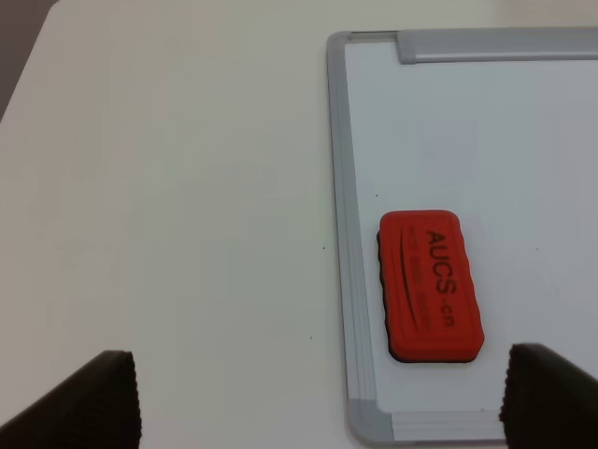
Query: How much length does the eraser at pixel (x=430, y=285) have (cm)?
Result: Roughly 10.5 cm.
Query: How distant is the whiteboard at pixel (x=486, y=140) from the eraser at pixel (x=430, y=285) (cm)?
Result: Roughly 17.6 cm.
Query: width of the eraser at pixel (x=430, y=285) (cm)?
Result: Roughly 5.6 cm.
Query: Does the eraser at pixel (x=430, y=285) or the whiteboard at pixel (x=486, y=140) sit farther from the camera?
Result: The whiteboard.
